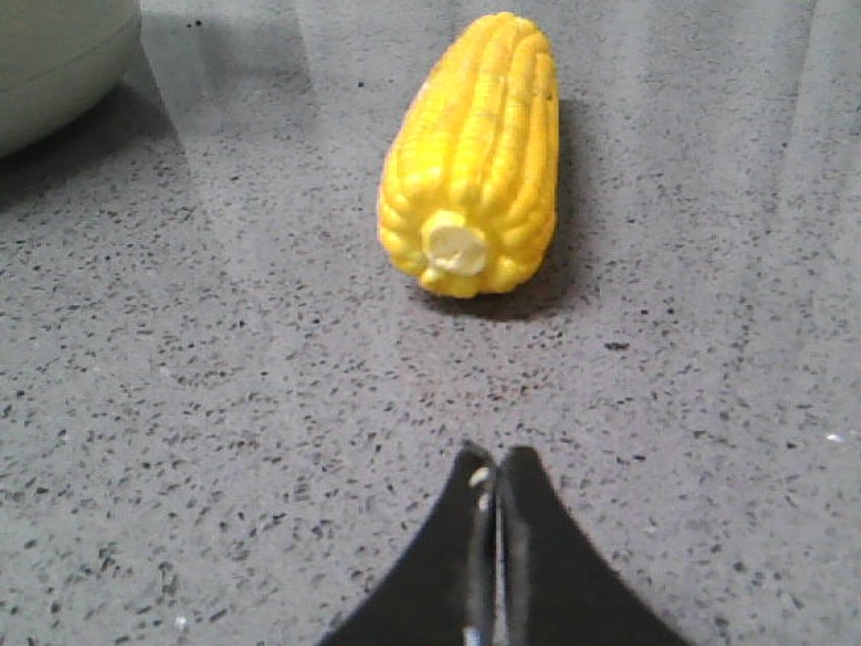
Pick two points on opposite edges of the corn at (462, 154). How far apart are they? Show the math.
Actual span ≈ 5.0 cm
Endpoints: (390, 151), (556, 158)
Apparent span = √((556 - 390)² + (158 - 151)²) = 166 px
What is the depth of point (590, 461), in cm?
17.3
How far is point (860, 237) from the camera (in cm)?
24.4
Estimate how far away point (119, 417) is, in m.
0.189
